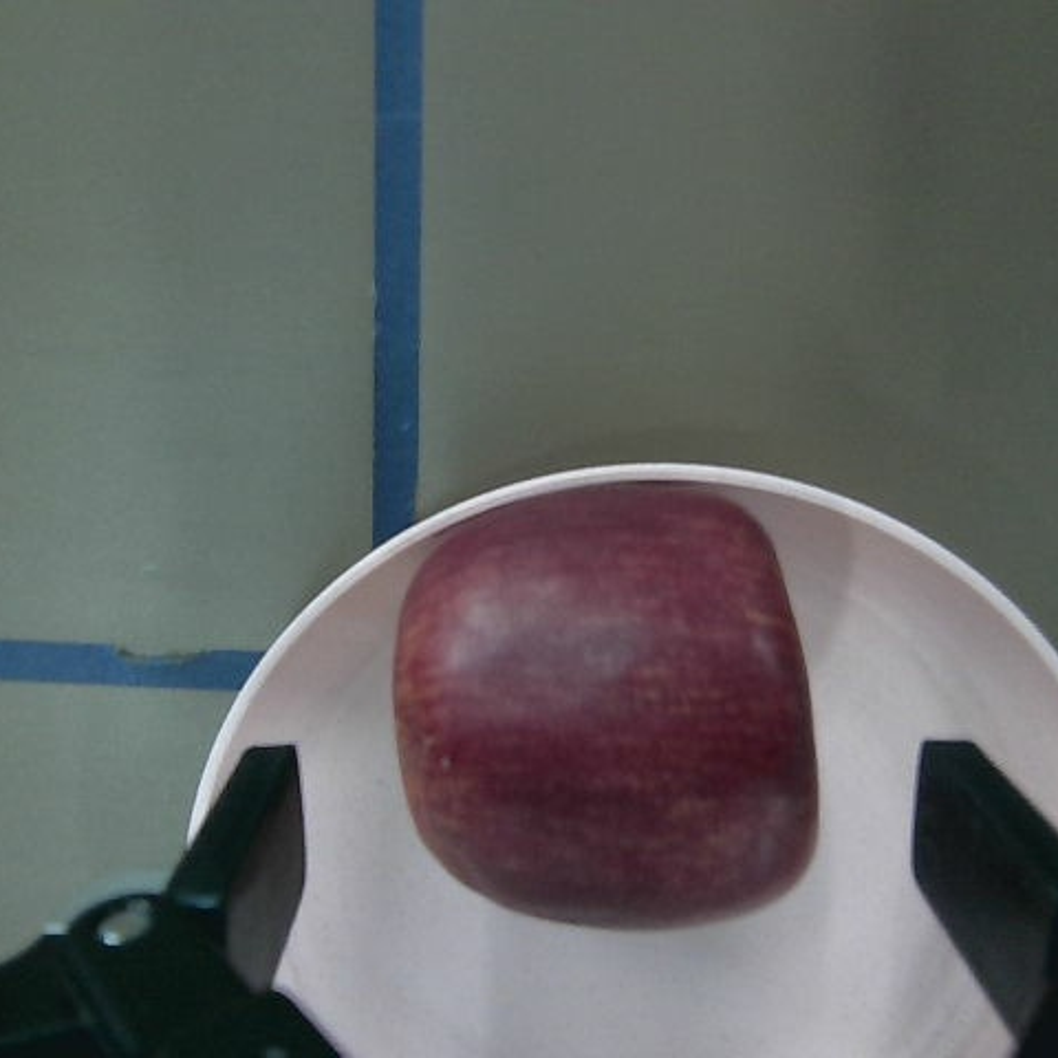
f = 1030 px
width (the apple seen at (598, 688)):
6 cm
Euclidean the plate seen at (408, 968)–the apple seen at (598, 688):
13 cm
farther from viewpoint the apple seen at (598, 688) vs the plate seen at (408, 968):
the plate
